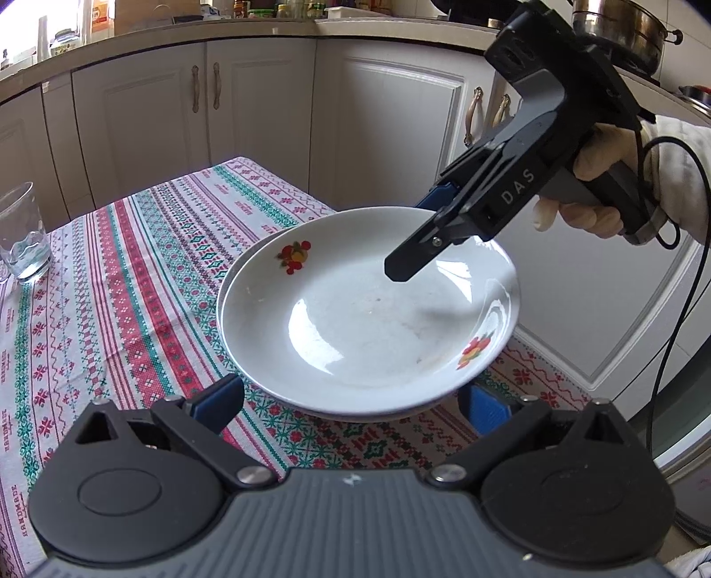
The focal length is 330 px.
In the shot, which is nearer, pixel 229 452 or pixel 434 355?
pixel 229 452

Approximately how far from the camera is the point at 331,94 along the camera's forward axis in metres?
0.913

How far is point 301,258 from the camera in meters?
0.234

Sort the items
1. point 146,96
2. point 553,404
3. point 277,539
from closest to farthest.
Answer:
point 277,539
point 553,404
point 146,96

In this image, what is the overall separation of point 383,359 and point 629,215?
201 mm

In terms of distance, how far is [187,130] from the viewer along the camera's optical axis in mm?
780

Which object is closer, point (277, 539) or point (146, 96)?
point (277, 539)

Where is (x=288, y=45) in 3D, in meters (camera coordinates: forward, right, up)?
(0.790, -0.198, 0.790)

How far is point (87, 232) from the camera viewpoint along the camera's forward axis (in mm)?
316

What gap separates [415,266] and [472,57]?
2.139ft

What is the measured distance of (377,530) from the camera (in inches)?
1.73

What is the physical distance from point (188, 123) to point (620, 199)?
99.3 cm

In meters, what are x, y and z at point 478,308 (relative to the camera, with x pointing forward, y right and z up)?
(0.174, 0.069, -0.005)

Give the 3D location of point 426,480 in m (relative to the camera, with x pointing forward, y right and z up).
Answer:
(0.057, 0.015, -0.036)

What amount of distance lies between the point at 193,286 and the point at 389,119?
0.754m

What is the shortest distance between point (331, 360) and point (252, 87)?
0.980 metres

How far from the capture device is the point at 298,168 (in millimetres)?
1140

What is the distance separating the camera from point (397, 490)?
0.177 ft

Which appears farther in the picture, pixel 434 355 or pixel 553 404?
pixel 553 404

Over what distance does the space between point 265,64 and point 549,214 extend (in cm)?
97.4

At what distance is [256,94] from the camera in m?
0.845

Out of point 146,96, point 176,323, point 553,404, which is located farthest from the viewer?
point 146,96

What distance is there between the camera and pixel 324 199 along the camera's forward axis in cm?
118.9
